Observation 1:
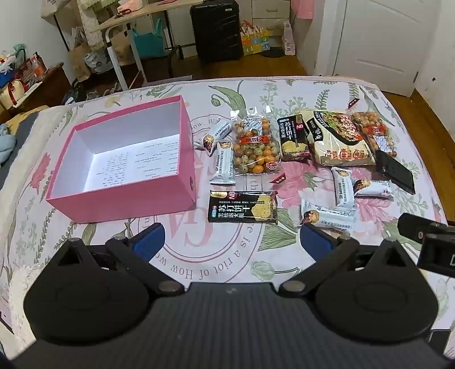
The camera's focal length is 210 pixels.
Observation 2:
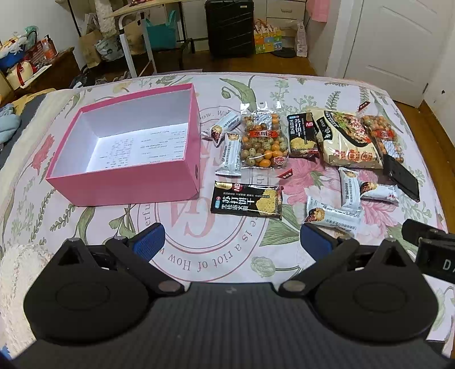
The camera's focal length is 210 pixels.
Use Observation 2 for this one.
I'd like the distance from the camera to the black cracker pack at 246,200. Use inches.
Somewhere near 13.8 in.
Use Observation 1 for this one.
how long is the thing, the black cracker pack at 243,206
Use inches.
Estimated 4.6 in.
